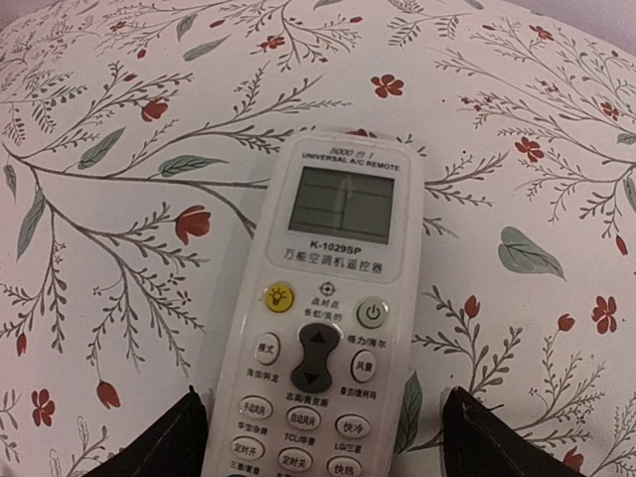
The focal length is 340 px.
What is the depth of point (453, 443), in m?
0.082
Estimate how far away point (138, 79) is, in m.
0.163
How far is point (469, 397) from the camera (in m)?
0.082
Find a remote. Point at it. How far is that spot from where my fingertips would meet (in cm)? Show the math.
Where the fingertips would meet: at (323, 409), depth ~ 9.3 cm
Remote: at (310, 390), depth ~ 8.0 cm
Forward = object depth - fingertip depth = 8.0 - 9.3 = -1.3 cm
Right of the fingertips ~ -0.4 cm
Down from the fingertips ~ -1.3 cm
Straight-line distance = sqrt(forward**2 + right**2 + down**2) = sqrt((-1.3)**2 + (-0.4)**2 + (-1.3)**2) = 1.9 cm
